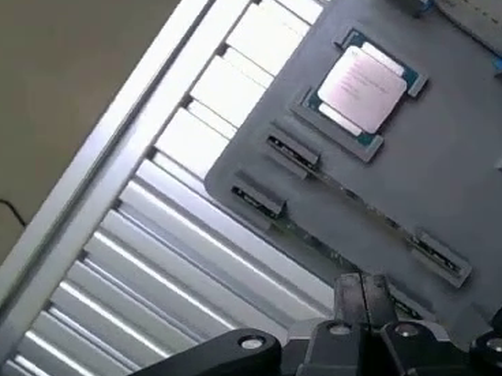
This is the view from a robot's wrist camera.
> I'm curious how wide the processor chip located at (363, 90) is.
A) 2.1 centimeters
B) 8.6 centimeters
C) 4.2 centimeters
C) 4.2 centimeters
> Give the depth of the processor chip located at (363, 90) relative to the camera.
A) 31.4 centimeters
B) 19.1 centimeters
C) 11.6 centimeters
A) 31.4 centimeters
